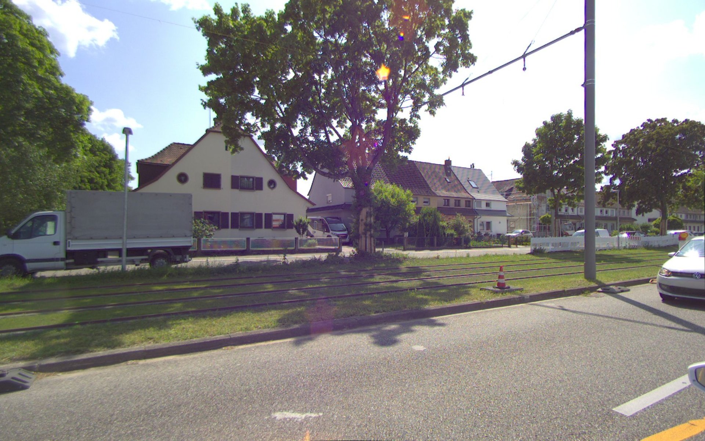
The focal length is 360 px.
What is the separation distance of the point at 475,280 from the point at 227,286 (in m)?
6.83

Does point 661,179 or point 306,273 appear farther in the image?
point 661,179

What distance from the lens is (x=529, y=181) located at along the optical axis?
87.4 ft

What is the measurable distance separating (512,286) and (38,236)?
46.1 ft

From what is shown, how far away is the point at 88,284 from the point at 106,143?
36.7 metres

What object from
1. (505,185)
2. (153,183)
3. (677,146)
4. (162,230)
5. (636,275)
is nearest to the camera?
(636,275)

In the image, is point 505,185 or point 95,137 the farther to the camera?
point 505,185

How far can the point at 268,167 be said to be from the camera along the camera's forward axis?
96.1 ft

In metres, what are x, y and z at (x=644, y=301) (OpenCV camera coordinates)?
(6.10, 1.59, 7.64)

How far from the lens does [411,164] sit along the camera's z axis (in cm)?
4689

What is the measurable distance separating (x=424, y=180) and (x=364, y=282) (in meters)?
36.9

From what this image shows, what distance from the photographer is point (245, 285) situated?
31.7 feet

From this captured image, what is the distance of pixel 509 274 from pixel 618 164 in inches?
1313

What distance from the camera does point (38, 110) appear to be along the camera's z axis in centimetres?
1108

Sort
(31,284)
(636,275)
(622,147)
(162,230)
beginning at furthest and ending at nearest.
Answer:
(622,147)
(162,230)
(636,275)
(31,284)

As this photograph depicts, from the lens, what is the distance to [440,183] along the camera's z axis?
46766 mm

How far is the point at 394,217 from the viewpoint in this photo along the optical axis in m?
34.7

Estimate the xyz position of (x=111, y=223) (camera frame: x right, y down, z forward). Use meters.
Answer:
(-8.32, 0.03, 12.32)

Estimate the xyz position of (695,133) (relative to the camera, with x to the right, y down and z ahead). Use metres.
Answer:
(29.32, -7.44, 31.17)

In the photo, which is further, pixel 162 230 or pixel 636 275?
pixel 162 230

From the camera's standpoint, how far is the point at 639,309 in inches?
269

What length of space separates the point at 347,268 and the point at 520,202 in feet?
158

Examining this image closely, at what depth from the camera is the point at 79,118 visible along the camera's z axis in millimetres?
12397
